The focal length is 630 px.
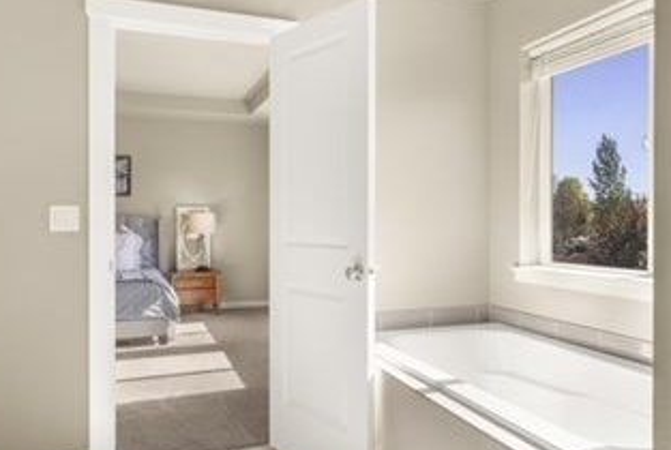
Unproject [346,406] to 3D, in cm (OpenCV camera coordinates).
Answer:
(5, 76, 259)

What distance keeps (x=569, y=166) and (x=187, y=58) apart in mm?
3898

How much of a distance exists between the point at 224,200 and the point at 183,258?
35.8 inches

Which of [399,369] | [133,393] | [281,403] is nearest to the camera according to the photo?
[399,369]

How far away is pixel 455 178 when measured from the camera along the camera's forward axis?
3.44 metres

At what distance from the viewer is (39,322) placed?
2821 millimetres

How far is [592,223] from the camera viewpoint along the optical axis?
2.90 meters

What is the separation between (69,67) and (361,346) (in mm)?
1764

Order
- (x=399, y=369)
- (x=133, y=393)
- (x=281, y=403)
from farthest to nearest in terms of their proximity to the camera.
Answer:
(x=133, y=393)
(x=281, y=403)
(x=399, y=369)

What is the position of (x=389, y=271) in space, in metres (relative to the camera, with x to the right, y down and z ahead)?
(0.29, 0.25, 3.30)

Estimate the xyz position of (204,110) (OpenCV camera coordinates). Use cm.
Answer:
(-151, -134, 757)

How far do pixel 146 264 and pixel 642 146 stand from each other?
6.22m

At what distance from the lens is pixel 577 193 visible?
3000 millimetres

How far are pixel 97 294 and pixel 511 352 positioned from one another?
1950 mm

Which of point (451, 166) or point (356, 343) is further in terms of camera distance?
point (451, 166)

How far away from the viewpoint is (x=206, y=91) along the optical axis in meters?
7.24

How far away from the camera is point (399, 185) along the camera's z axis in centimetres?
333

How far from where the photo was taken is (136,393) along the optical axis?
409 centimetres

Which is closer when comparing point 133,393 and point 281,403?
point 281,403

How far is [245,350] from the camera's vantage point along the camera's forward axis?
542 cm

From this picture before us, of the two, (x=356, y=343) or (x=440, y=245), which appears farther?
(x=440, y=245)

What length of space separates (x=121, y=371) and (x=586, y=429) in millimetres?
3415

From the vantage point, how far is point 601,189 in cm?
286
